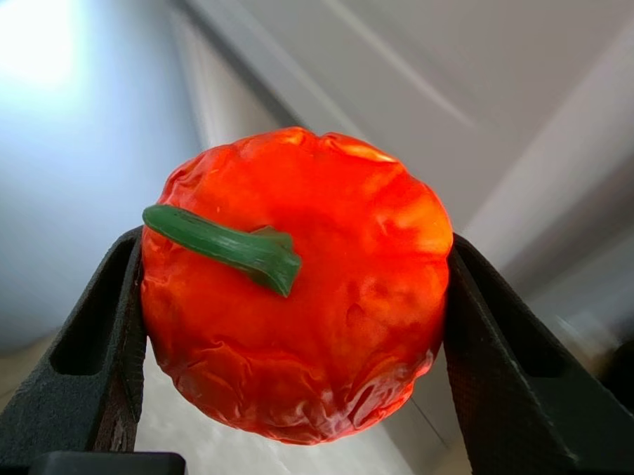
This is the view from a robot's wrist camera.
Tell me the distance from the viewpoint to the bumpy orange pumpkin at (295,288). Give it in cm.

About 8.6 centimetres

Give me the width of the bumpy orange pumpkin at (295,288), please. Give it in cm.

About 6.2 centimetres

